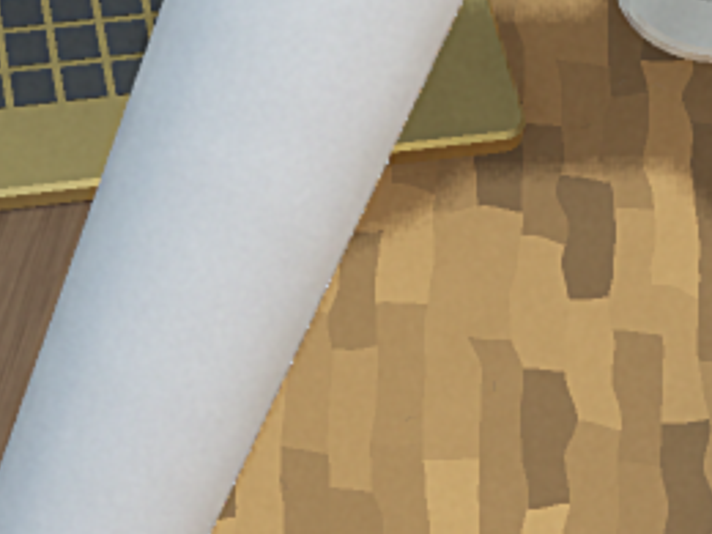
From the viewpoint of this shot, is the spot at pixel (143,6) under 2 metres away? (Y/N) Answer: Y.
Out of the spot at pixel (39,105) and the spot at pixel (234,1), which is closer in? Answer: spot at pixel (234,1)
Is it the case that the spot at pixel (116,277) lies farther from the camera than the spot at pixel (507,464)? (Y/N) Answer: N.
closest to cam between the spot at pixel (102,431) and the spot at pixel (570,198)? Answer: spot at pixel (102,431)
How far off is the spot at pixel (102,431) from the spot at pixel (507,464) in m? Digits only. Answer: 0.314
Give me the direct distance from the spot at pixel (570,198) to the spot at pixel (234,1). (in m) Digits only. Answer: 0.455
